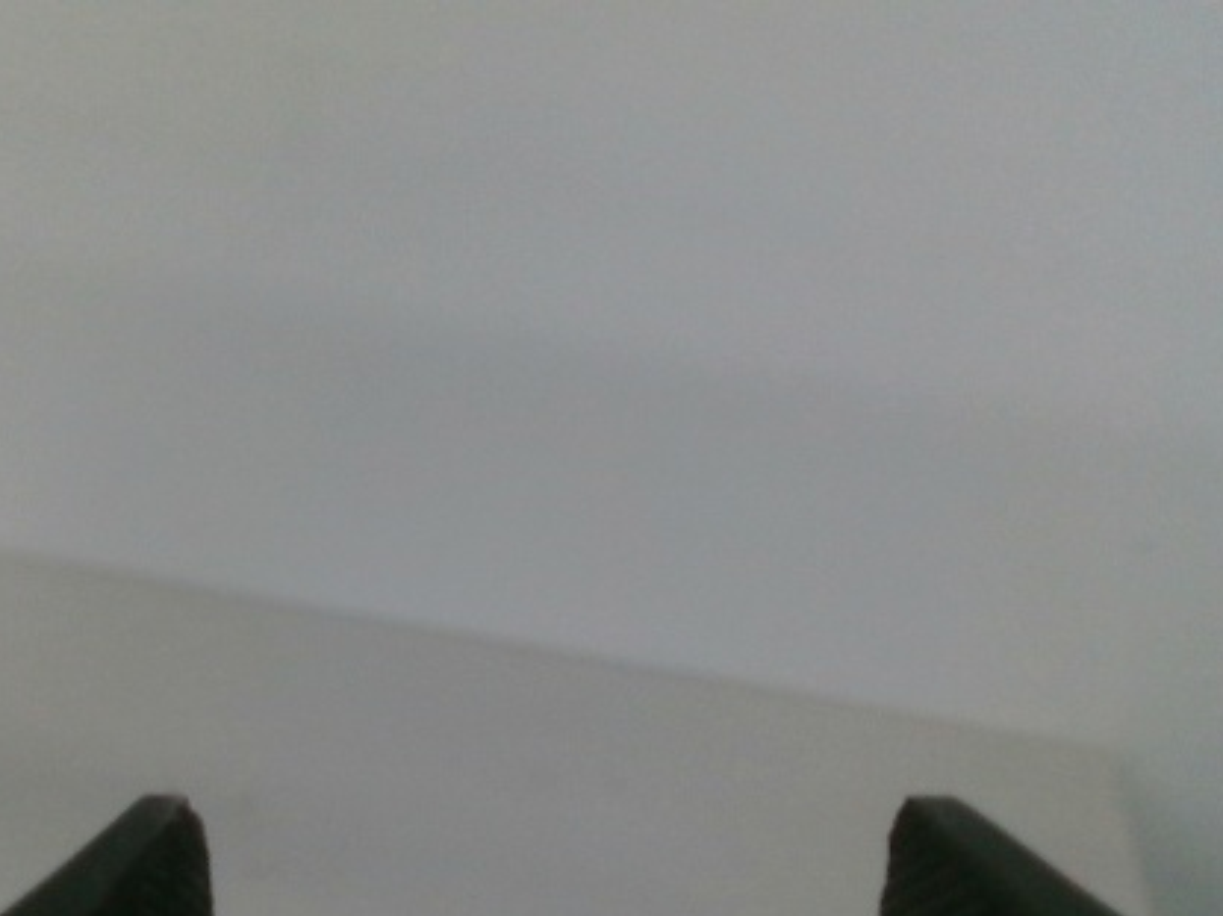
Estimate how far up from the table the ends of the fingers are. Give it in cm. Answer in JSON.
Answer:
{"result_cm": 32.6}
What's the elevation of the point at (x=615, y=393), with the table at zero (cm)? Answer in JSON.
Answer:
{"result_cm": 12.9}
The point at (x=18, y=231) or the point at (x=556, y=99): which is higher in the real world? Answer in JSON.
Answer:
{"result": "point at (x=556, y=99)"}
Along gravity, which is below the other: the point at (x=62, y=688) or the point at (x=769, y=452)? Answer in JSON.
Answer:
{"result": "point at (x=62, y=688)"}
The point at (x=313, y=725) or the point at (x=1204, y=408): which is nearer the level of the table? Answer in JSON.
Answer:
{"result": "point at (x=313, y=725)"}
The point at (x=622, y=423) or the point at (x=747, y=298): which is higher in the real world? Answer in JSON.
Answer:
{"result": "point at (x=747, y=298)"}
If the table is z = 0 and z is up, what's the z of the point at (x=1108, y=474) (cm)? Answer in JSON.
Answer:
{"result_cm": 12.9}
